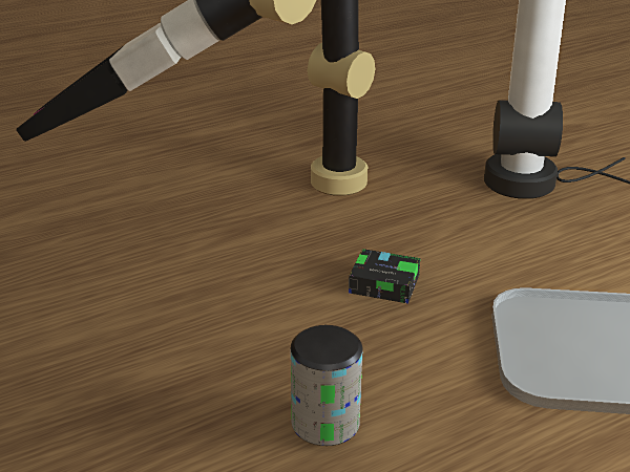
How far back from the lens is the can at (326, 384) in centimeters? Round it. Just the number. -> 88
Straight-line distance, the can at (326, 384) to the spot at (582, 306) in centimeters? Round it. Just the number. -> 43
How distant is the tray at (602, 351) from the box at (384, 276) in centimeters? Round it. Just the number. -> 28
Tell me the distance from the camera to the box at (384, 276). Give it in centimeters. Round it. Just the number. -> 115
